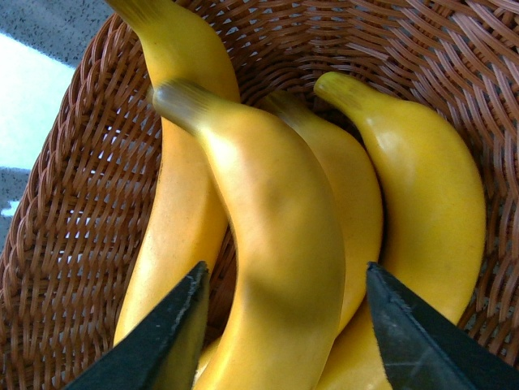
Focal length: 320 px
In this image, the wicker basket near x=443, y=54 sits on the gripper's right.
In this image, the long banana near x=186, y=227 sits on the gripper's left.
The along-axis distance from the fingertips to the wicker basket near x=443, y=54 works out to 7 cm.
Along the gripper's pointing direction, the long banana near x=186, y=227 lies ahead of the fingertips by 4 cm.
